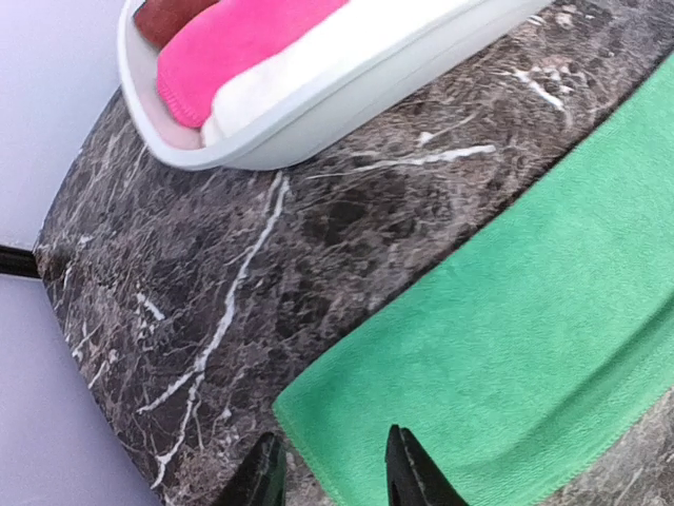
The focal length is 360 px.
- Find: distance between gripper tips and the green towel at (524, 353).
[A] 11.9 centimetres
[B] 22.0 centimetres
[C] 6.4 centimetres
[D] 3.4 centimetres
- [A]
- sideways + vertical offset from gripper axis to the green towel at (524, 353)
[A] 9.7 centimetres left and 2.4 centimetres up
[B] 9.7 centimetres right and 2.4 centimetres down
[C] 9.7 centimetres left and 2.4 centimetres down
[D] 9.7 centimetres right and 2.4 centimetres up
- [B]
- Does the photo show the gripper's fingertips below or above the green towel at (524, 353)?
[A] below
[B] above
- [A]
